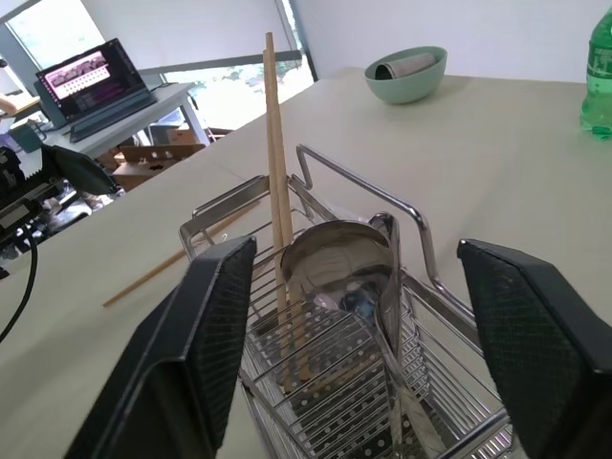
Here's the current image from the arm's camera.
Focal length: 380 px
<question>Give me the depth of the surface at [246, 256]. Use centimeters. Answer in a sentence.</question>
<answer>The range from the camera to the surface at [246, 256] is 9.3 centimeters.</answer>
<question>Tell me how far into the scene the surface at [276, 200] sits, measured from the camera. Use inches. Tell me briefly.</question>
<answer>The depth of the surface at [276, 200] is 10.1 inches.</answer>
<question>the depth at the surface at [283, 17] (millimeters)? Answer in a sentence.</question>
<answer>The estimated depth of the surface at [283, 17] from the camera is 1114 millimeters.</answer>
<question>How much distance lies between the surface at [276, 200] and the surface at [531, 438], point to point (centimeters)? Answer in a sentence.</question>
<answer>The direct distance between the surface at [276, 200] and the surface at [531, 438] works out to 20.4 centimeters.</answer>
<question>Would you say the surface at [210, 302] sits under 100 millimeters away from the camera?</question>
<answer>yes</answer>
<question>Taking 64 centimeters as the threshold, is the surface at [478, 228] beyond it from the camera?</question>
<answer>no</answer>
